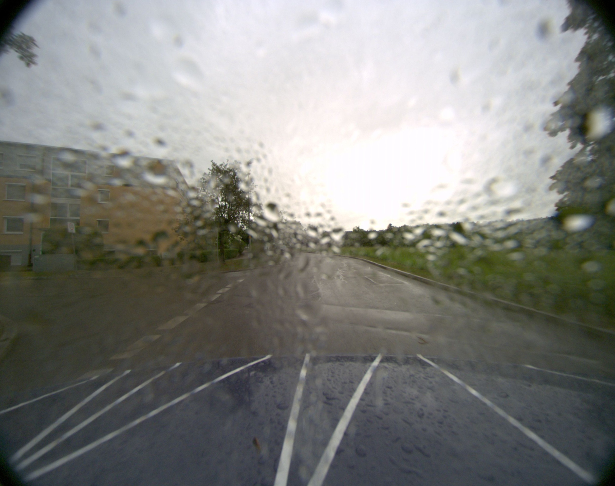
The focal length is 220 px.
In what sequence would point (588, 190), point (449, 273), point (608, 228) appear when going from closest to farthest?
point (608, 228), point (588, 190), point (449, 273)

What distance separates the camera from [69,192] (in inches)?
823

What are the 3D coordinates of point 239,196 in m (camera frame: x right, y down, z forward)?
(-4.55, -3.21, 14.15)

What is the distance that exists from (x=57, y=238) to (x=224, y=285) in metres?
15.2

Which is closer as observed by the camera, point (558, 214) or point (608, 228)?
point (608, 228)

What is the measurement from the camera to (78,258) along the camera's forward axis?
15306 millimetres

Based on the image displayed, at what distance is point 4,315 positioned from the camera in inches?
215

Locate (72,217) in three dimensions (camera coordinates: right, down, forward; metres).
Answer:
(-21.02, -2.45, 19.21)

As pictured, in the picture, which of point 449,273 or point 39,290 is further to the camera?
point 39,290

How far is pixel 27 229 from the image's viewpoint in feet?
57.9

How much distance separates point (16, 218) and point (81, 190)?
16.0 feet

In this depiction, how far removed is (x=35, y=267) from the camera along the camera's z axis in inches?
565

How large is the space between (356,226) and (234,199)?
53395mm

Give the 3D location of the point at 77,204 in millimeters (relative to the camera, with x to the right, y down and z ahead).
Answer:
(-20782, -3674, 19389)

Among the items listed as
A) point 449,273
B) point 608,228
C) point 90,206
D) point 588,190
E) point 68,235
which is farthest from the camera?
point 90,206

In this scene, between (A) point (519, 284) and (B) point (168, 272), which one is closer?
(A) point (519, 284)

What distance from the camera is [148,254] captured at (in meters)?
20.6

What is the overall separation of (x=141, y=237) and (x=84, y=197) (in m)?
5.44

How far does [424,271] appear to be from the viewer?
994 centimetres

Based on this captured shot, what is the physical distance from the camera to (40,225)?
17.9 meters

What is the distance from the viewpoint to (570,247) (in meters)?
62.1

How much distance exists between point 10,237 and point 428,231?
75.2 metres

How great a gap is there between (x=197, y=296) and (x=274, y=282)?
9.99 ft
